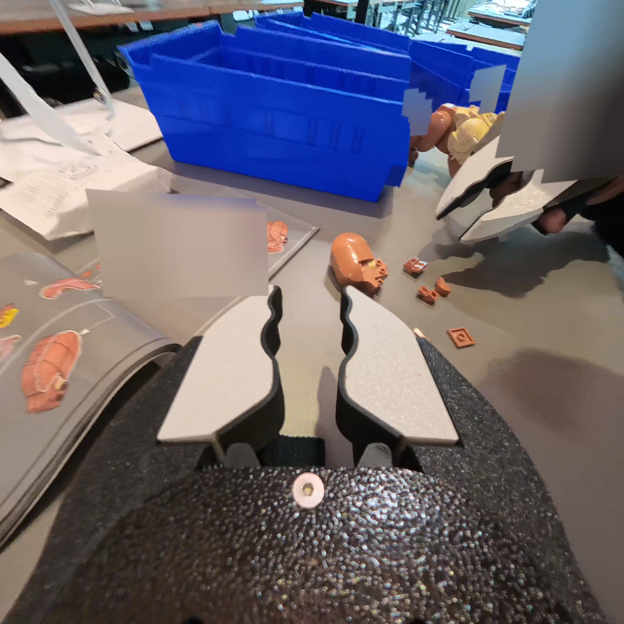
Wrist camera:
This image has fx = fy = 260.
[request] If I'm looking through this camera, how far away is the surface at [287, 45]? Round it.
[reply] about 15in
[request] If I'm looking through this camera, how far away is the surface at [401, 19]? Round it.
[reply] about 175in
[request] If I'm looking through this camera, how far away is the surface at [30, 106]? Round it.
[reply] about 10in
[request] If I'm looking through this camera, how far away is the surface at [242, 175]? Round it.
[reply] about 13in
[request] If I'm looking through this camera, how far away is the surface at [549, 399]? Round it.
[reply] about 7in
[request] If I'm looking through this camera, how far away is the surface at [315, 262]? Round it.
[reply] about 10in
